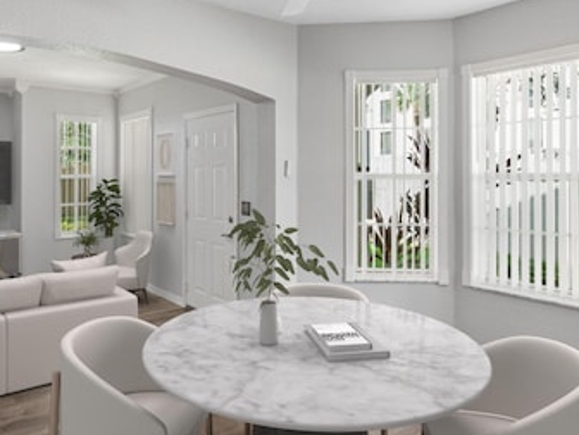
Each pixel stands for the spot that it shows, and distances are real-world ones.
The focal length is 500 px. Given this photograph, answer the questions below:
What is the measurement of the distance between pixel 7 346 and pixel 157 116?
347cm

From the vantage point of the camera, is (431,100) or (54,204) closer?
(431,100)

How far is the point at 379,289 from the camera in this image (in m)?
4.10

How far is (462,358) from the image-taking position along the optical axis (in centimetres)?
184

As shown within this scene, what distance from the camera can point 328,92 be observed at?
4047 mm

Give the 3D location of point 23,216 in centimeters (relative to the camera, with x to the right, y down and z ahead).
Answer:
(-359, -3, 661)

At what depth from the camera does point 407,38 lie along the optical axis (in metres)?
3.92

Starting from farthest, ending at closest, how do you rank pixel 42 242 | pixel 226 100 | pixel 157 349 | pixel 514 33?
pixel 42 242, pixel 226 100, pixel 514 33, pixel 157 349

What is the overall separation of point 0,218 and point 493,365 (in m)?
6.95

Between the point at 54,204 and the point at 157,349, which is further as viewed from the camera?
the point at 54,204

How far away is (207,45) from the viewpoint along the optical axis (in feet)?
11.5

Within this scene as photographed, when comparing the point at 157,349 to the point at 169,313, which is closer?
the point at 157,349

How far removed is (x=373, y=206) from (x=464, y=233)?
70 cm

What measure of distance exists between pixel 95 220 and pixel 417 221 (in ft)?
14.7

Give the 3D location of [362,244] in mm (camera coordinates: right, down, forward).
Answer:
(575, 197, 4116)

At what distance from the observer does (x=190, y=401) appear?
1460 millimetres

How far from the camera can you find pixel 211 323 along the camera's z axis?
218 centimetres

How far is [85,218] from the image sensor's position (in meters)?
7.17

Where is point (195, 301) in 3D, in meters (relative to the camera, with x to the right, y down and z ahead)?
(-1.02, 0.87, 5.42)

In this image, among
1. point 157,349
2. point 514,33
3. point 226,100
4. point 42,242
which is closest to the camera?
point 157,349

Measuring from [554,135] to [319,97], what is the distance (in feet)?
5.57

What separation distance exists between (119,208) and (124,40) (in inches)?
159

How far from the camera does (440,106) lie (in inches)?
153
